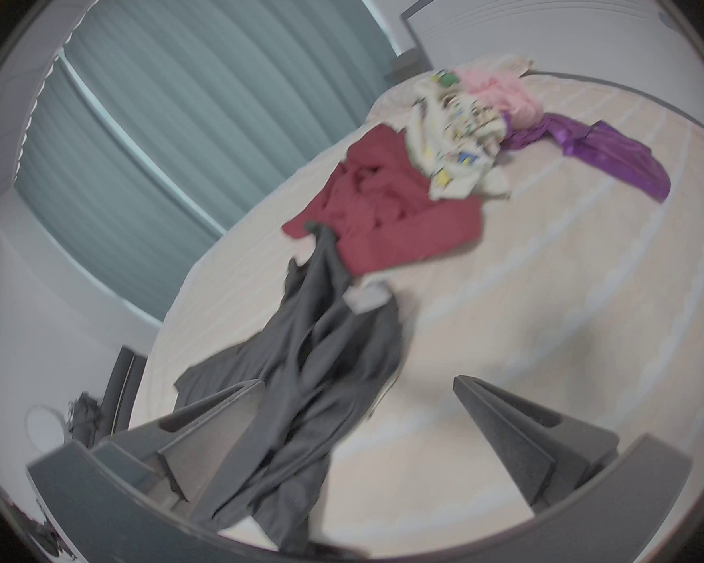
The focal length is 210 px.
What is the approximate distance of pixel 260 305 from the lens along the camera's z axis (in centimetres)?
36.0

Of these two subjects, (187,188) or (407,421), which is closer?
(407,421)

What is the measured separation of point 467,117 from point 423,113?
5.7cm

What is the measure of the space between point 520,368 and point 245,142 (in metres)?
1.600

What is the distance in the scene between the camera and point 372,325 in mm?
175

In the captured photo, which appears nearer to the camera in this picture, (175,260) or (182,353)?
(182,353)

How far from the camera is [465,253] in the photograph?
19.5 cm

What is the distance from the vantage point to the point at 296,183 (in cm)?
82.2

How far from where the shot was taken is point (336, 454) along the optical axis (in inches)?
5.77

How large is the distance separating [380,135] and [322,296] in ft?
1.069

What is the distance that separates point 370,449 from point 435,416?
2.32 inches

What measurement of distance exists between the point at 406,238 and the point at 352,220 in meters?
0.085

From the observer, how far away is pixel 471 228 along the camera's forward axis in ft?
0.573

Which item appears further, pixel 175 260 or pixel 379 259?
pixel 175 260

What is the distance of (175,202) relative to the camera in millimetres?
1193

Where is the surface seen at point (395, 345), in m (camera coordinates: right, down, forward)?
(0.037, 0.054, 0.169)

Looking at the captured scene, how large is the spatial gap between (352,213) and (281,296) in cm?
18.1

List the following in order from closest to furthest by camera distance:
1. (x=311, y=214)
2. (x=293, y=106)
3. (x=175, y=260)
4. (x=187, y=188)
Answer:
(x=311, y=214)
(x=293, y=106)
(x=187, y=188)
(x=175, y=260)

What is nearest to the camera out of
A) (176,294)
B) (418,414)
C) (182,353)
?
(418,414)

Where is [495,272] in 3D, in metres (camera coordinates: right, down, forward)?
(0.132, -0.008, 0.166)

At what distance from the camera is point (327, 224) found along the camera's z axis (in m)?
0.287

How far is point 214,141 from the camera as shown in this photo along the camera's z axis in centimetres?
102.9

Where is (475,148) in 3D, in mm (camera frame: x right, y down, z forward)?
(140, -150, 187)
